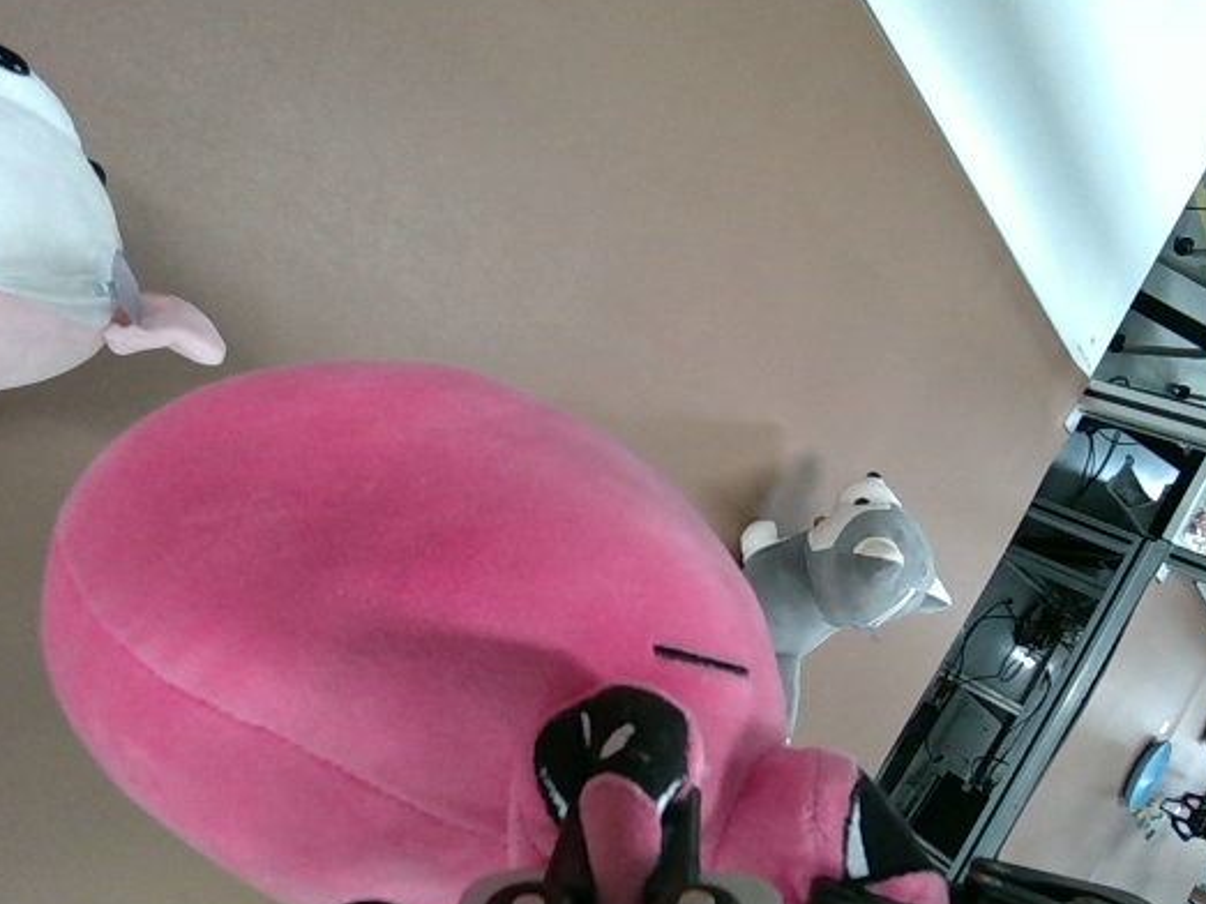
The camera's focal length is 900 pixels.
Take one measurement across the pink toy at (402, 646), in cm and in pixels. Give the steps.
Actual size ≈ 21.2 cm
Opposite edges: (79, 484), (911, 903)
Apparent size = √((911 - 79)² + (903 - 484)²) = 932 px
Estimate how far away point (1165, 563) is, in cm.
169.0
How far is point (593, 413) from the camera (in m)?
0.658
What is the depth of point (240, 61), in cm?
43.3
